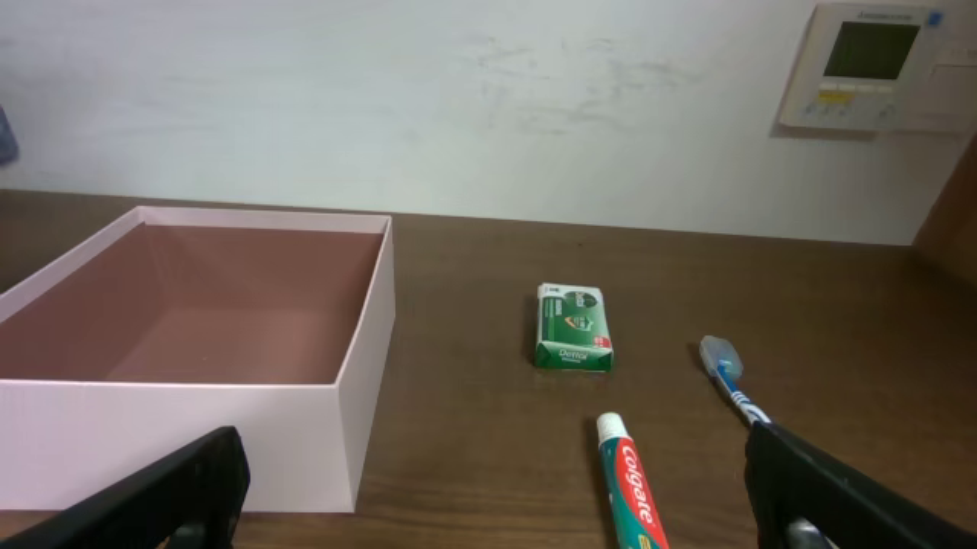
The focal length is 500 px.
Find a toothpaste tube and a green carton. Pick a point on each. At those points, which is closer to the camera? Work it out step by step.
Toothpaste tube: pixel (619, 447), depth ≈ 28.7 cm
Green carton: pixel (574, 348), depth ≈ 36.5 cm
Depths: 28.7 < 36.5
Answer: toothpaste tube
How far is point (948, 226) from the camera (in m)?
0.594
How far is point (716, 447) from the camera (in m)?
0.318
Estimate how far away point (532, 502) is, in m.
0.275
